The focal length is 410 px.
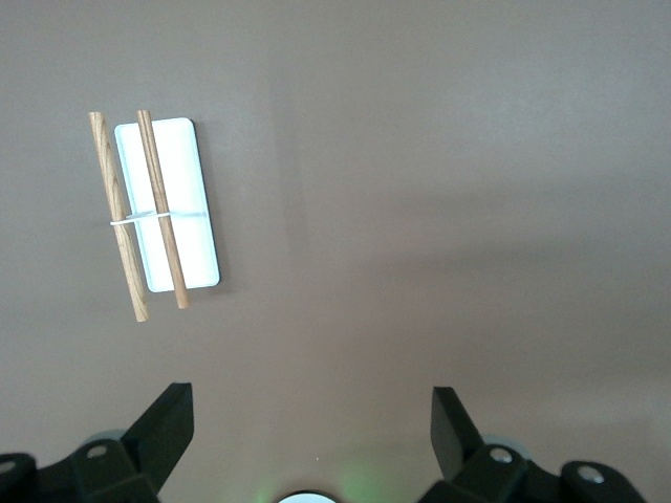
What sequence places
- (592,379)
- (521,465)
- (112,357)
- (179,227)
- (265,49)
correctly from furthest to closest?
1. (592,379)
2. (112,357)
3. (179,227)
4. (265,49)
5. (521,465)

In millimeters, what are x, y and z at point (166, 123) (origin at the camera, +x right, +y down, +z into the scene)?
(-237, -182, 554)

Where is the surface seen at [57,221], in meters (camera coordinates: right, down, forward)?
(-0.409, -0.050, 0.584)

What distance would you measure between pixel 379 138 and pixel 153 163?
11.77 inches

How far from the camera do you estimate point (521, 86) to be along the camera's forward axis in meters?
0.570

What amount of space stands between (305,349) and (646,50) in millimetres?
656

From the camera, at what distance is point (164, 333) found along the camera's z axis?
2.065 feet

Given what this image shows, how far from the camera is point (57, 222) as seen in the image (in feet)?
1.918

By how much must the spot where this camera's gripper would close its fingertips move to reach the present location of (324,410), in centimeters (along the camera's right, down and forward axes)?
(-1.3, 19.3, 50.6)

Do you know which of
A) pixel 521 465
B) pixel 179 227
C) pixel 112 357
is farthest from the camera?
pixel 112 357

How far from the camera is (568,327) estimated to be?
0.656 meters

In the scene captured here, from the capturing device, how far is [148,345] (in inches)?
24.88

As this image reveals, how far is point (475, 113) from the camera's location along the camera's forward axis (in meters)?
0.575

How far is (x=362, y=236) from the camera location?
60.8 centimetres

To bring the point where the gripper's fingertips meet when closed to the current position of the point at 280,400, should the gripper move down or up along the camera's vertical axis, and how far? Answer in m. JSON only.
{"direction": "down", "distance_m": 0.175}

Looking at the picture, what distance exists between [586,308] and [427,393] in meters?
0.291

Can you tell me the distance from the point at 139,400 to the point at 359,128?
0.548 metres

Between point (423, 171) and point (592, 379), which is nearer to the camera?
point (423, 171)

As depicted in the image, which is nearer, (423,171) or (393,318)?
(423,171)

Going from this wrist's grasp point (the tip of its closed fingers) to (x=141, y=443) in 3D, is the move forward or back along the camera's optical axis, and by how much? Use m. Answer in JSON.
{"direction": "back", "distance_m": 0.050}

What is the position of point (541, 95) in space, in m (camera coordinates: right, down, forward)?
(0.289, -0.228, 0.574)

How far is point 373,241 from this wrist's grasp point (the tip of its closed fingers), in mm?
459

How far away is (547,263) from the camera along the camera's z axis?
63.0 cm

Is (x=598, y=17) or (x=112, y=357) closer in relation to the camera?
(x=598, y=17)

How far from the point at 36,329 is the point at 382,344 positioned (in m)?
0.536

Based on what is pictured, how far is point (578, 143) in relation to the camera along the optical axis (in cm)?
59.1

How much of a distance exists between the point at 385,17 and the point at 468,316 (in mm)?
454
